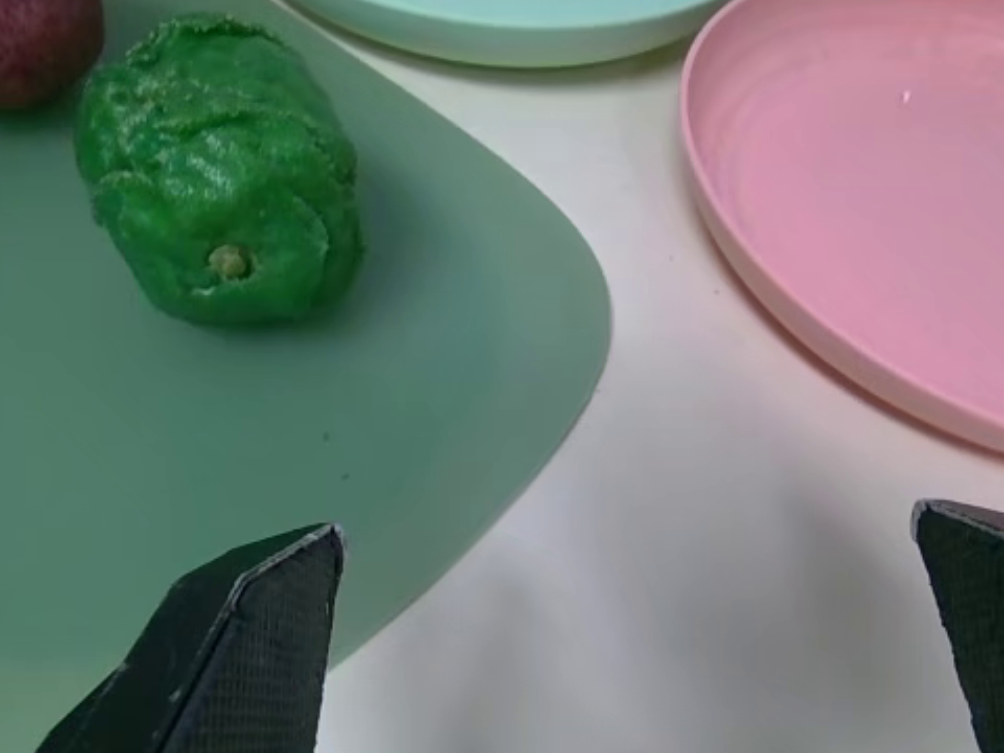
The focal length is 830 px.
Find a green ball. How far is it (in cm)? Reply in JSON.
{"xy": [222, 168], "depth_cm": 15.4}
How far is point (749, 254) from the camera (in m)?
0.208
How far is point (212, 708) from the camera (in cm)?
6.4
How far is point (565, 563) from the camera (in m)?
0.176
